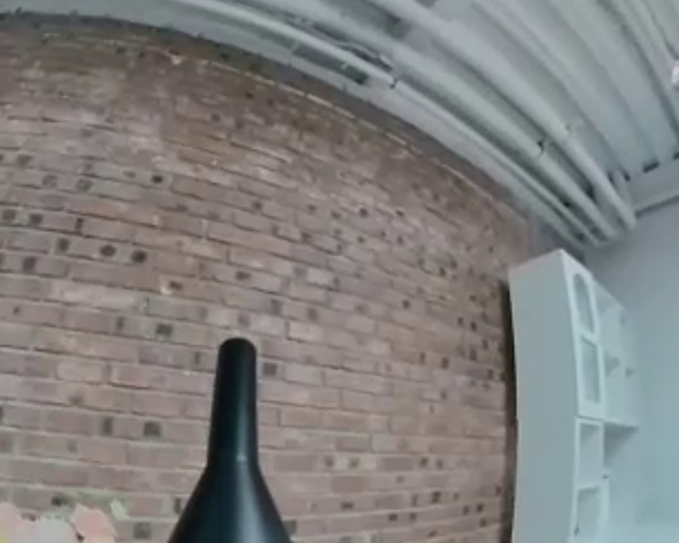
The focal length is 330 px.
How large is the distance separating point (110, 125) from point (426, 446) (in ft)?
4.584

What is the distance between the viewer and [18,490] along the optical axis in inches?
16.12

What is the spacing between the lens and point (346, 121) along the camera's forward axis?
1.406m

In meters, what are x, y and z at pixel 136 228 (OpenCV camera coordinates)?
(-0.506, -0.136, 0.793)

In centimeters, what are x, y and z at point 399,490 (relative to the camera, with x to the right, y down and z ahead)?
(20.7, 65.8, 88.4)

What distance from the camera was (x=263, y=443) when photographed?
735 millimetres

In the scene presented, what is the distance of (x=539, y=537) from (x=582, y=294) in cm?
100.1

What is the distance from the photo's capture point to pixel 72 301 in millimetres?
642

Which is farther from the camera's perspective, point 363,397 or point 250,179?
point 250,179

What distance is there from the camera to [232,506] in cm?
20.2

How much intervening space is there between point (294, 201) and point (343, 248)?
0.699ft

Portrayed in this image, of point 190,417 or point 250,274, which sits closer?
point 190,417

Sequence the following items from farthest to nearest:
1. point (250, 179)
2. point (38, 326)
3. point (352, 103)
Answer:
point (352, 103), point (250, 179), point (38, 326)

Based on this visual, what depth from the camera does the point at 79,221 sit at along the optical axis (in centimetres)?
72.2

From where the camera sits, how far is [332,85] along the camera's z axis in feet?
4.845

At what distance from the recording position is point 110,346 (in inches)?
25.48

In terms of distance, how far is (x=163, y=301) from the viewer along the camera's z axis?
29.71 inches

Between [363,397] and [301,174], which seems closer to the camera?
[363,397]

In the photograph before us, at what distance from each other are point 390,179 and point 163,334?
1.047 metres

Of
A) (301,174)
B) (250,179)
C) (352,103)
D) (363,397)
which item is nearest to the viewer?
(363,397)

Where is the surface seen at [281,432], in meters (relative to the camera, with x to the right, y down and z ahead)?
(-0.144, 0.404, 0.772)

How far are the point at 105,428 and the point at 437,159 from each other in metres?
1.712

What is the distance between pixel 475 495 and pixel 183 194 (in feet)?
4.640
